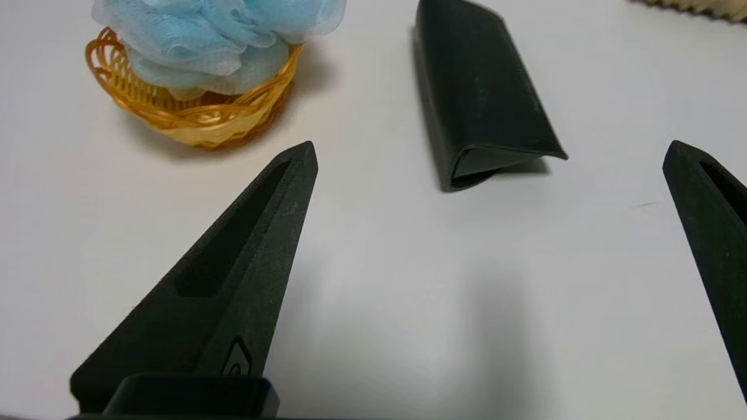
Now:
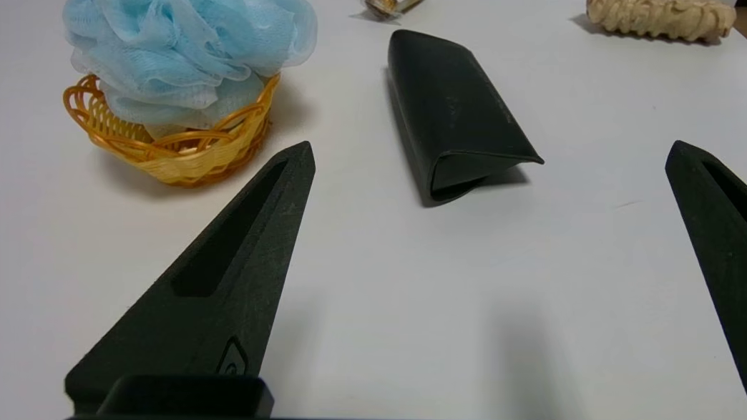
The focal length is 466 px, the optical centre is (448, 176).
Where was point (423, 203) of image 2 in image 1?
[442, 188]
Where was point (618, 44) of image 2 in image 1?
[658, 17]
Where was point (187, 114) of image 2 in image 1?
[211, 79]
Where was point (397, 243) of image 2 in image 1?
[413, 229]
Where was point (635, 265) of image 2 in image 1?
[645, 274]
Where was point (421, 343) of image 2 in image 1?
[431, 336]
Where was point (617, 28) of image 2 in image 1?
[659, 0]
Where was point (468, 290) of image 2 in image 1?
[479, 285]
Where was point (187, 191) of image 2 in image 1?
[209, 154]
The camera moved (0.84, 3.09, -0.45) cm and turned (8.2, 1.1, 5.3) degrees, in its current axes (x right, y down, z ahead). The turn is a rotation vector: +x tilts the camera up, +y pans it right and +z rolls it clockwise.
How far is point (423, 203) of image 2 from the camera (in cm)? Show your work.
In image 1: (442, 188)
Lens distortion: small
Corrected for the turn = (442, 188) rotated by (-8.2, -1.1, -5.3) degrees = (437, 256)
Disparity in y = 256 − 203 = 53 px
Pixels from centre = 256 − 176 = 80 px
Depth = (focal length × move down − pixels from centre × move ahead) / disparity = (466 × 3.09 − 80 × (-0.45)) / 53 = (1439.94 − (-36)) / 53 = 1475.94 / 53 = 27.8 cm
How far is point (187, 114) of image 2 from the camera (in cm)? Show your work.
In image 1: (211, 79)
Lens distortion: small
Corrected for the turn = (211, 79) rotated by (-8.2, -1.1, -5.3) degrees = (199, 169)
Disparity in y = 169 − 114 = 55 px
Pixels from centre = 169 − 176 = -7 px
Depth = (focal length × move down − pixels from centre × move ahead) / disparity = (466 × 3.09 − (-7) × (-0.45)) / 55 = (1439.94 − 3.15) / 55 = 1436.79 / 55 = 26.1 cm
